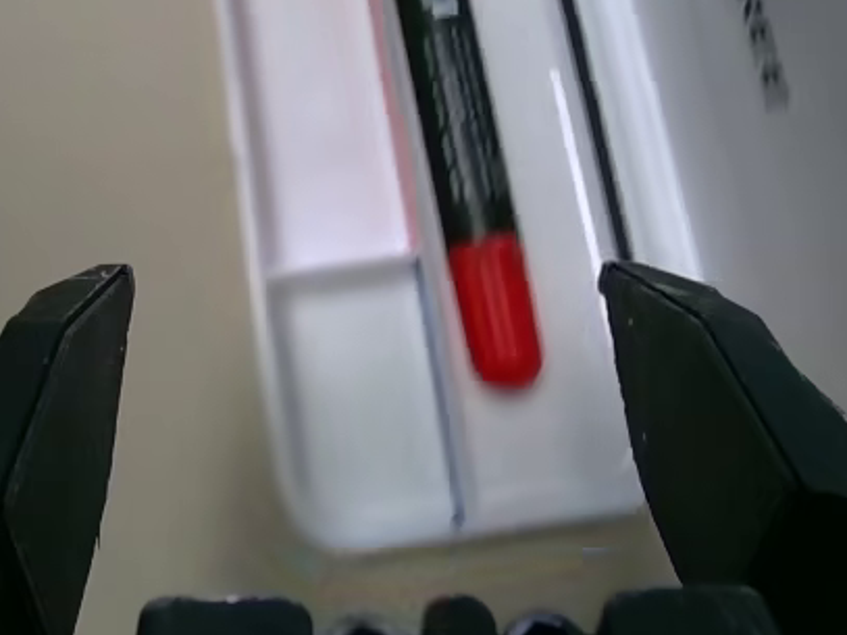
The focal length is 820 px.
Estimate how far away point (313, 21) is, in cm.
20.5
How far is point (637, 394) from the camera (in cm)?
10.7
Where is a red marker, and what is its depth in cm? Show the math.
Pixel: (475, 211)
Endpoints: (426, 143), (495, 128)
Span in pixels = sqrt((495 - 426)^2 + (143 - 128)^2) = 71 px
True span: about 1.6 cm
Depth = focal length * true span / span in pixels = 820 * 1.6 / 71 = 18.5 cm
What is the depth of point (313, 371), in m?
0.18
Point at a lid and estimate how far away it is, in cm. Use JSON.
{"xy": [785, 80], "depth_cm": 12.9}
